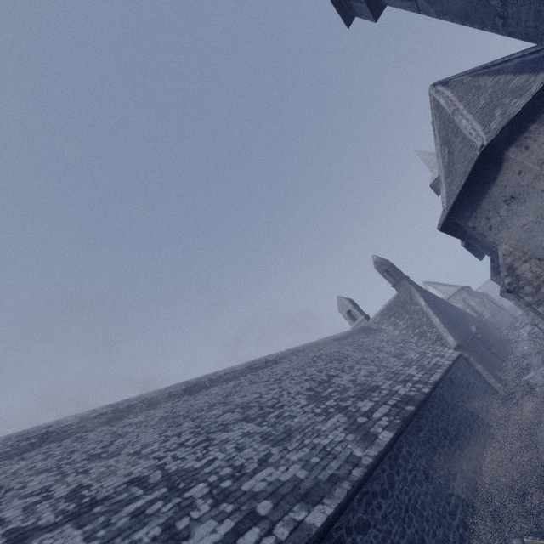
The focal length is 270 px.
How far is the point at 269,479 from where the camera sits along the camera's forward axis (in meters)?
6.09

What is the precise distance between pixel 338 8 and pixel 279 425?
15761 millimetres

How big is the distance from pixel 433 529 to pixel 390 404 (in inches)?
143

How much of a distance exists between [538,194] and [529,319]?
3378 centimetres

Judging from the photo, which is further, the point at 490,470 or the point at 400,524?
the point at 490,470

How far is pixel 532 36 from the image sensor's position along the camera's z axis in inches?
278

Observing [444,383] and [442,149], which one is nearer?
[442,149]

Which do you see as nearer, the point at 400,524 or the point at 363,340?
the point at 400,524

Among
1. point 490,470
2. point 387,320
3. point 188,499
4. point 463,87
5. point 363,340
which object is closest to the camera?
point 188,499

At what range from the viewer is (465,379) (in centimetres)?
1410

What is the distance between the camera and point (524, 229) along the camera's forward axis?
902cm

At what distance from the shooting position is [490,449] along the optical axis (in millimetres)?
9453

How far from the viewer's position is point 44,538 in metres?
4.83

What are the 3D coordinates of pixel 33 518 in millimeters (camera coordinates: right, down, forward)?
(-4664, 4813, 5320)

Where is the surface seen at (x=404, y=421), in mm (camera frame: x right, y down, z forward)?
(4081, 4606, 8398)

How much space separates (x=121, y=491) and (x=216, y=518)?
7.95 ft

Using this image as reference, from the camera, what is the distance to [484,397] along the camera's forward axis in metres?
13.6

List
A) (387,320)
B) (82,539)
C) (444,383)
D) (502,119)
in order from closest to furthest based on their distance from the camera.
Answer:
(82,539), (502,119), (444,383), (387,320)

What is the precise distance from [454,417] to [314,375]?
5.72m

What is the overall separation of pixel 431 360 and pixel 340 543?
12.3 metres

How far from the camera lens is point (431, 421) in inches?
376

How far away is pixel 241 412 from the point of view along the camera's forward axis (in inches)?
384

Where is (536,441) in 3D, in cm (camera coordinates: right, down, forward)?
(820, 525, 842)
